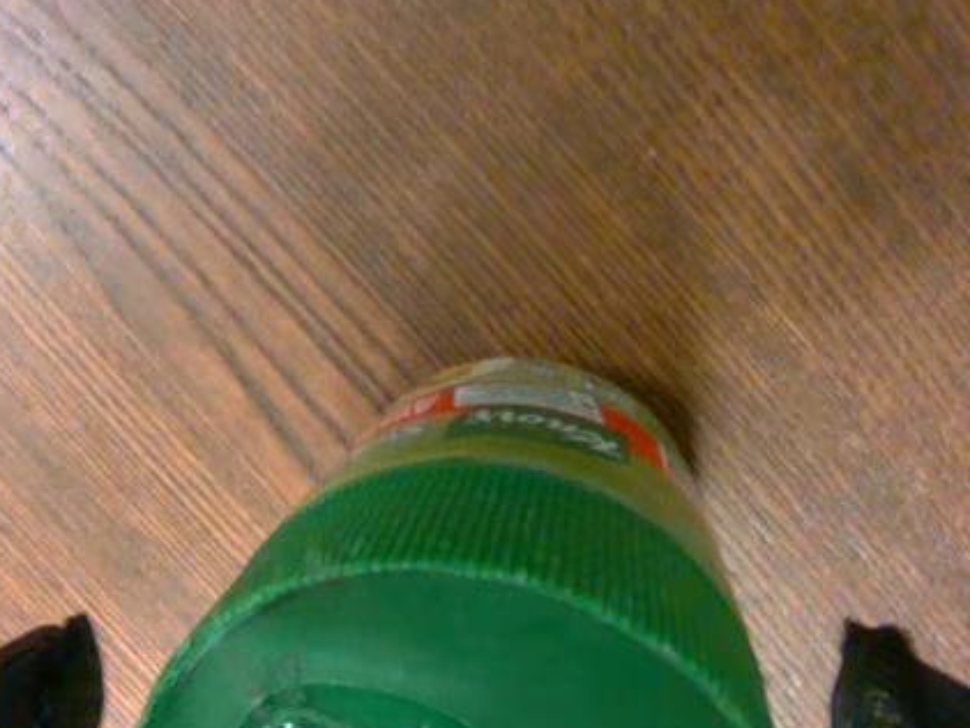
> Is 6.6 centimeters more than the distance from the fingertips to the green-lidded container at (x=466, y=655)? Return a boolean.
true
